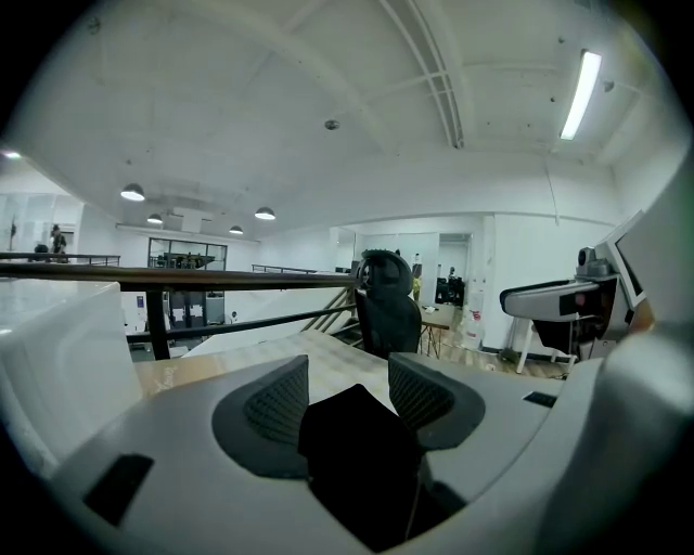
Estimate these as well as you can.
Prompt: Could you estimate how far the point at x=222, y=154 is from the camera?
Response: 2.36 m.

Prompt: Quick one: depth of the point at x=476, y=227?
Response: 3.17 m.

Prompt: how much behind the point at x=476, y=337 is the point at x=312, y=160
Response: 0.90 m.

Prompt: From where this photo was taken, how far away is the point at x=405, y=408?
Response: 0.07 m.

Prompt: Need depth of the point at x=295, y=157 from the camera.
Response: 2.90 m.

